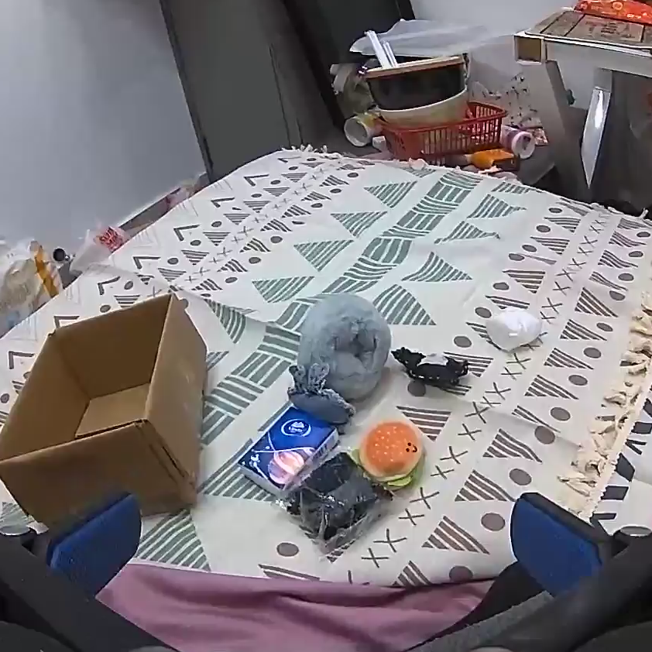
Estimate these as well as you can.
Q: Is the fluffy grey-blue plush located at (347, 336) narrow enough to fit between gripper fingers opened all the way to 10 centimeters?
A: yep
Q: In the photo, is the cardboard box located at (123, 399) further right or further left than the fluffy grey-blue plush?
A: left
